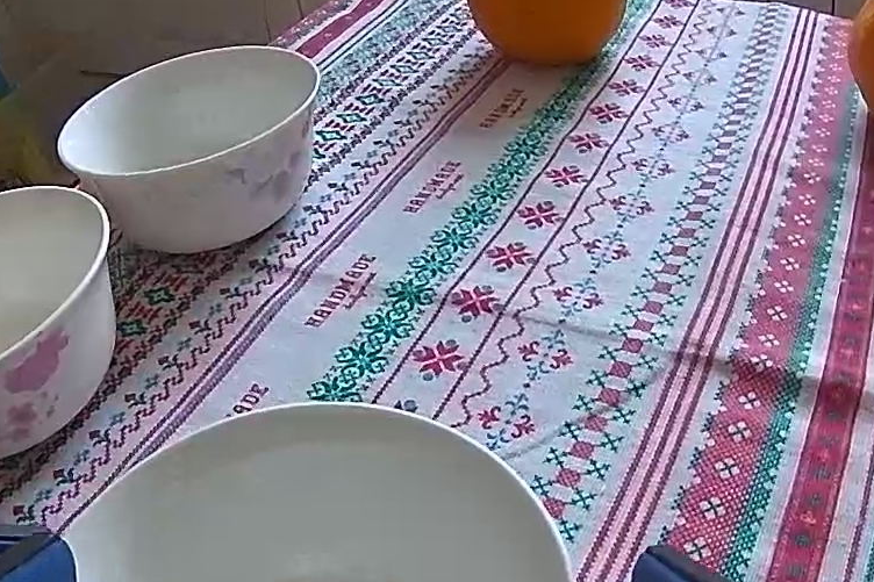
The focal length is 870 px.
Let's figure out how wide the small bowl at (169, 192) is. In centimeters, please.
8.8cm
